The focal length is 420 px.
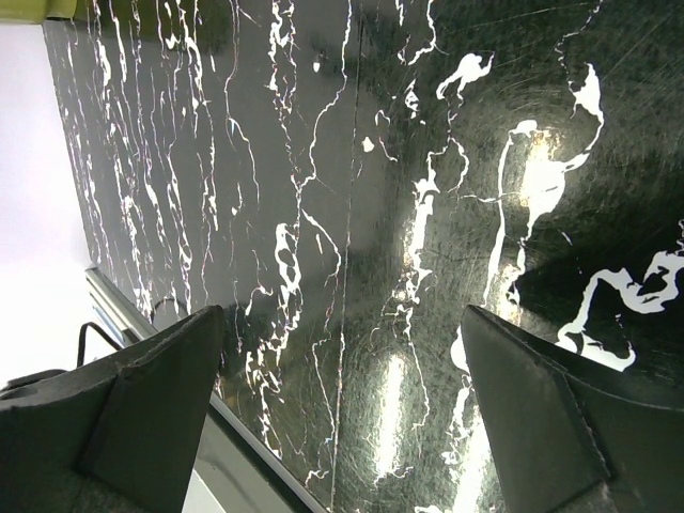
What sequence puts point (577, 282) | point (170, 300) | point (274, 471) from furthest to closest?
point (170, 300)
point (274, 471)
point (577, 282)

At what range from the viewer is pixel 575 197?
0.428ft

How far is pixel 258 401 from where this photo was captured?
33.8cm

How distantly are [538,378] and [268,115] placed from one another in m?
0.200

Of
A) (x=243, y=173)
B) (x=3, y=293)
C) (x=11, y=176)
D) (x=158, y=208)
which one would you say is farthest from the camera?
(x=3, y=293)

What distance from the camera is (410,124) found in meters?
0.169

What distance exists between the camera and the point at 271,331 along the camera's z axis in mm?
293

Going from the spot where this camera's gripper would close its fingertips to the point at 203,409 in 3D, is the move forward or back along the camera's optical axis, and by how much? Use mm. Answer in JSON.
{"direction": "back", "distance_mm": 20}

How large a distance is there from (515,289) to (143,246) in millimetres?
417

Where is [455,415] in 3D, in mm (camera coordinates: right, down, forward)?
(49, 70, 188)

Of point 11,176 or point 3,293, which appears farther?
point 3,293

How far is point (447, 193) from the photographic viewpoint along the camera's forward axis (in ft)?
0.538

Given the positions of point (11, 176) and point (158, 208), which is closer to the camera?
point (158, 208)

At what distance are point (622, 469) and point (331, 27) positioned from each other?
0.623 feet

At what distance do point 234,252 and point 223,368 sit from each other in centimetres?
12.7

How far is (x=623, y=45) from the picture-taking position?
4.43 inches

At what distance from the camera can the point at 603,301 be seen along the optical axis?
0.132 m

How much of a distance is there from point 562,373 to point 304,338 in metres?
0.194

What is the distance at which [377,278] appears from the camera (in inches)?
8.00

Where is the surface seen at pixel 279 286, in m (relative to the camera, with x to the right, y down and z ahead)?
(-0.043, 0.017, 0.271)

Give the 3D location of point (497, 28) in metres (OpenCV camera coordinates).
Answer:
(0.049, -0.076, 0.135)

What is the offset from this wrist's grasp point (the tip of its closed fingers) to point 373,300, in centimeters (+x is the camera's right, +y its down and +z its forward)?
(1.5, 0.0, 6.0)

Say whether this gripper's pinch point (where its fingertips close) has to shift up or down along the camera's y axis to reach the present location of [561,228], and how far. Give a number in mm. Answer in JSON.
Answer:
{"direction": "up", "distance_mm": 30}

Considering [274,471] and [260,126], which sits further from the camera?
[274,471]

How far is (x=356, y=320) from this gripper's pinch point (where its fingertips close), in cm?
7.5

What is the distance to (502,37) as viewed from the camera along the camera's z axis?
135mm

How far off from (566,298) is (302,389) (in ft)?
0.623
